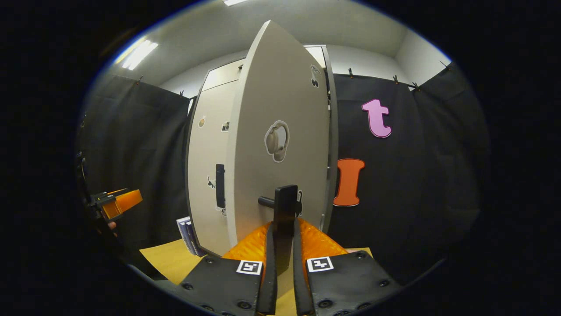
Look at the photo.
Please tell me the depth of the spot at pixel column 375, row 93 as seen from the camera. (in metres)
0.641 m from the camera.
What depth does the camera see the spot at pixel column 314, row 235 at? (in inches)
The depth is 4.1 in.
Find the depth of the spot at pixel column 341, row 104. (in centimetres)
71.5 cm, roughly.
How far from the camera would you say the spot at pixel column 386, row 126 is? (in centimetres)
I'd estimate 61.6 cm.
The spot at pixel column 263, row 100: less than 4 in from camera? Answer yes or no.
no
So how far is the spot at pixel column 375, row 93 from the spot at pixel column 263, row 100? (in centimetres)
Somewhere around 88.8 cm.
